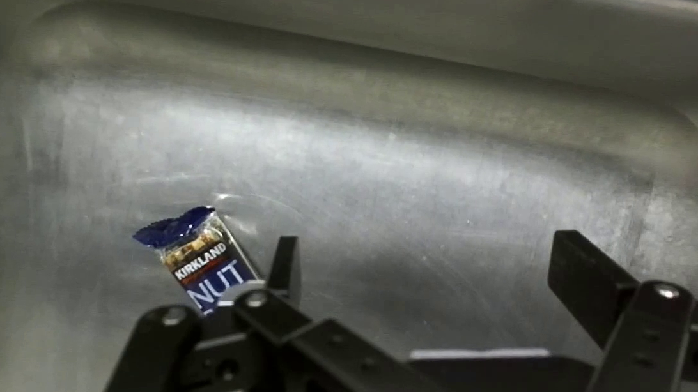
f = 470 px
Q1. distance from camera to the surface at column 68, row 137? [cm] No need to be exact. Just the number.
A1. 24

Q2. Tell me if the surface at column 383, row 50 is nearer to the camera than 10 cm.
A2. No.

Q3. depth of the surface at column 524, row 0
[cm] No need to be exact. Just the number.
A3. 14

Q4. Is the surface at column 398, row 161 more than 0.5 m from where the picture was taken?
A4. No.

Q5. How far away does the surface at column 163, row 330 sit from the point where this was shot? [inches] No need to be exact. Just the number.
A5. 4

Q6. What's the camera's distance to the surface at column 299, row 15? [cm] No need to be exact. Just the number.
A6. 19

